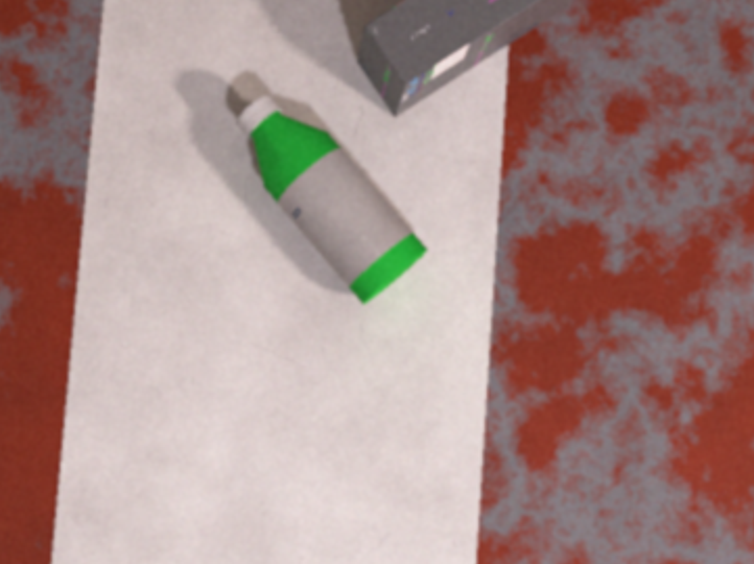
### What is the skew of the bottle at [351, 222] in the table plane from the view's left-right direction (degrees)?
50

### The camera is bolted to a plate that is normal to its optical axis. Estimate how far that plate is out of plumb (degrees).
79

